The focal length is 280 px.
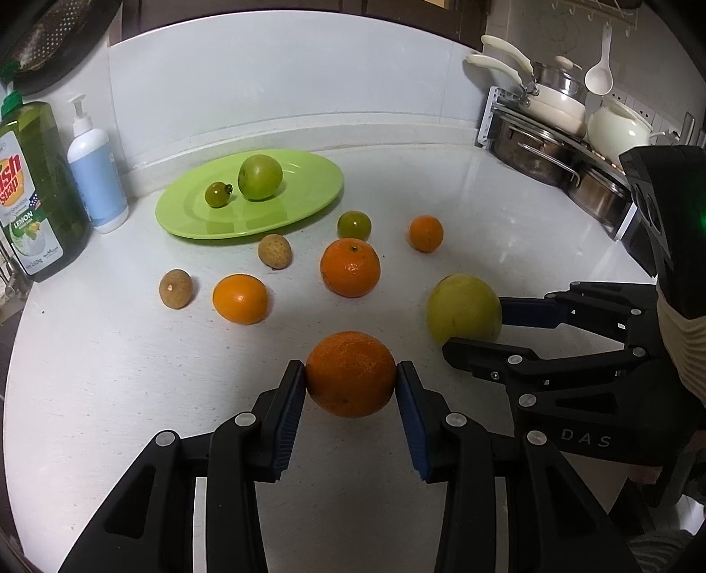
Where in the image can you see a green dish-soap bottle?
[27,189]

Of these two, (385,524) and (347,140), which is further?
(347,140)

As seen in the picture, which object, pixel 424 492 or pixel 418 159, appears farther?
pixel 418 159

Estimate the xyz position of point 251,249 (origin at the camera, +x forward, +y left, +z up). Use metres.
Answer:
(0.231, 0.089, 0.033)

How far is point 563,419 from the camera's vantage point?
63 mm

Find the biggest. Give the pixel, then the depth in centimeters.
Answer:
(350, 267), 18.0 centimeters

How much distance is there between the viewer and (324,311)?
7.46 inches

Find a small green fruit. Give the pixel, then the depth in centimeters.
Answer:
(354, 226), 23.2 centimeters

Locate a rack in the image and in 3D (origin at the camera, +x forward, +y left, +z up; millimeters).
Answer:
(488, 117), at (499, -313, 395)

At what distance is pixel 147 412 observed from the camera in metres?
0.122

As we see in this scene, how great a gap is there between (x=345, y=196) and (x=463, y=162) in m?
0.297

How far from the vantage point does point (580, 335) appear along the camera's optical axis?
19.0 cm

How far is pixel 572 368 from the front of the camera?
0.265 feet

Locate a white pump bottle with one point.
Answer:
(96,171)

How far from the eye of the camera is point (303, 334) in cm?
17.5

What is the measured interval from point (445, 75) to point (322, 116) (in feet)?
0.937

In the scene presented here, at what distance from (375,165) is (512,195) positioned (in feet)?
0.757

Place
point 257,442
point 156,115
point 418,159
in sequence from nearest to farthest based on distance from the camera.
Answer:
point 257,442 → point 156,115 → point 418,159

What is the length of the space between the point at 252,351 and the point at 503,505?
7.06 inches

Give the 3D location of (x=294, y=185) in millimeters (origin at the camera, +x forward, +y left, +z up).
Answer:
(308, 68, 120)

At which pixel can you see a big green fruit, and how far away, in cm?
(260, 177), 25.6 cm

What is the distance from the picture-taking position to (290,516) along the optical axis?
0.320 feet

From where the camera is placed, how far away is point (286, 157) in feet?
1.138
